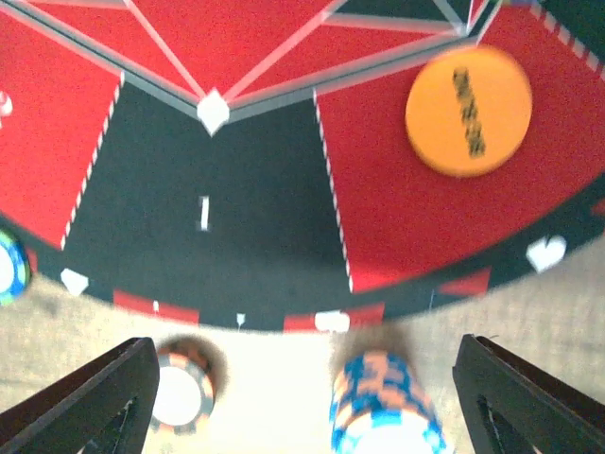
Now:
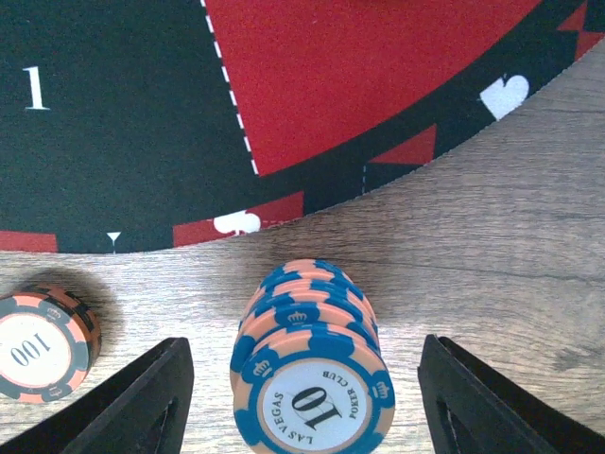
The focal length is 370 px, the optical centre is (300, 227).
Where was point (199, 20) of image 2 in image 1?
[326, 179]
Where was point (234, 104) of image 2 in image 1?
[343, 238]
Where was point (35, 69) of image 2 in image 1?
[207, 197]
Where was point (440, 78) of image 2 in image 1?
[497, 236]
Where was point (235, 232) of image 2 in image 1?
[330, 331]
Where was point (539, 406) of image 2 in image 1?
on the gripper
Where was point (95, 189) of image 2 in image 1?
[234, 283]
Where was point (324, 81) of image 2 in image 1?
[410, 229]
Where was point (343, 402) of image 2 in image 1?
out of view
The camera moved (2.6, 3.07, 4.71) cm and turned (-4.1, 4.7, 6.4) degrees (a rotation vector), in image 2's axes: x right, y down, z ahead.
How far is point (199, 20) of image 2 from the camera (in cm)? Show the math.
Match in image 1: (326, 179)
Lens distortion: small
With the camera's turn undone = (326, 179) rotated by (4.1, -4.7, -6.4) degrees = (289, 151)
Parallax in y = 151 - 20 = 131 px
Pixels from centre = 151 - 227 = -76 px
Depth = (focal length × move down - pixels from centre × move ahead) / parallax = (370 × 3.07 - (-76) × 4.71) / 131 = (1135.9 - (-357.96)) / 131 = 1493.86 / 131 = 11.4 cm
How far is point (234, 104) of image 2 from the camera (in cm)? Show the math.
Match in image 1: (343, 238)
Lens distortion: small
With the camera's turn undone = (343, 238) rotated by (4.1, -4.7, -6.4) degrees = (312, 208)
Parallax in y = 208 - 104 = 104 px
Pixels from centre = 208 - 227 = -19 px
Depth = (focal length × move down - pixels from centre × move ahead) / parallax = (370 × 3.07 - (-19) × 4.71) / 104 = (1135.9 - (-89.49)) / 104 = 1225.39 / 104 = 11.8 cm
